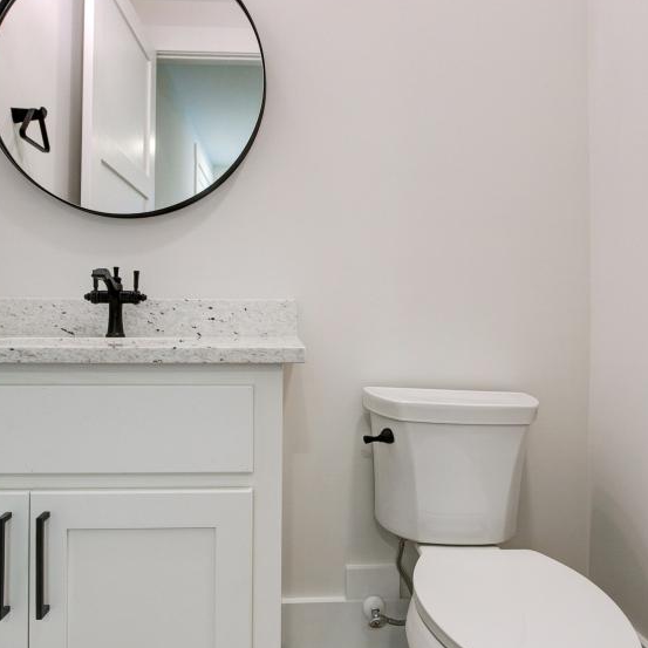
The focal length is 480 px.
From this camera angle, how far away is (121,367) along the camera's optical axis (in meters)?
0.85

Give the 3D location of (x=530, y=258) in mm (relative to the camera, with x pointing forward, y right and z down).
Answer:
(1349, 564, -180)

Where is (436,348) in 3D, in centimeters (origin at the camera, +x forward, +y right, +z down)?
(133, 30, 7)

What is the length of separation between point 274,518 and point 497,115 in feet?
3.85

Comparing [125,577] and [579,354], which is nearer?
[125,577]

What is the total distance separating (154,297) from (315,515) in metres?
0.73

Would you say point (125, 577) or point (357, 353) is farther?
point (357, 353)

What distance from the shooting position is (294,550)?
1.30 m

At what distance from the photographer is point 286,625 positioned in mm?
1275

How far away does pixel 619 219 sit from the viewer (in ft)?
4.09

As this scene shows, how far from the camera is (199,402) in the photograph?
853 millimetres

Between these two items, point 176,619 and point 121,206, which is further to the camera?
point 121,206

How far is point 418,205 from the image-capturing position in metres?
1.32

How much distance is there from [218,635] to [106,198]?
3.39 ft

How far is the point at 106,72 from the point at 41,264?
528 millimetres

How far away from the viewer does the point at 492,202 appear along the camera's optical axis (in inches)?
52.7

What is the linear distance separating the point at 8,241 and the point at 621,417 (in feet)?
5.34

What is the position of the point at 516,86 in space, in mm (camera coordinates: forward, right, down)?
(1342, 524, -650)

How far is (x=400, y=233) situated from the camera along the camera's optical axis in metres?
1.32

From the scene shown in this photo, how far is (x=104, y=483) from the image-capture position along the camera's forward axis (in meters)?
0.84

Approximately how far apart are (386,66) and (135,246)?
83cm
